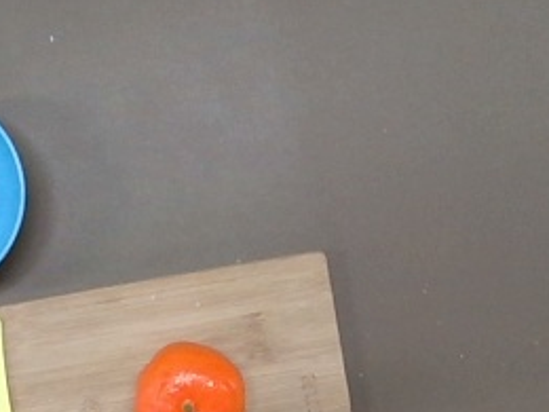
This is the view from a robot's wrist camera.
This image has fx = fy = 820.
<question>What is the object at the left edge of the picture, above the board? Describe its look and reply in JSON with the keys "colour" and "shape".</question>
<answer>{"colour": "blue", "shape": "round"}</answer>
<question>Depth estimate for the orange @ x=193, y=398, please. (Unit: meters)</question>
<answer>0.500</answer>
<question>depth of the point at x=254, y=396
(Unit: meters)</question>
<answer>0.561</answer>
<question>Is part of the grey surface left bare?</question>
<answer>Yes, much of it is bare.</answer>
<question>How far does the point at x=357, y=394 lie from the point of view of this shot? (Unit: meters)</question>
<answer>0.586</answer>
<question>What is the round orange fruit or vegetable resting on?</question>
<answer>It is resting on a wooden board.</answer>
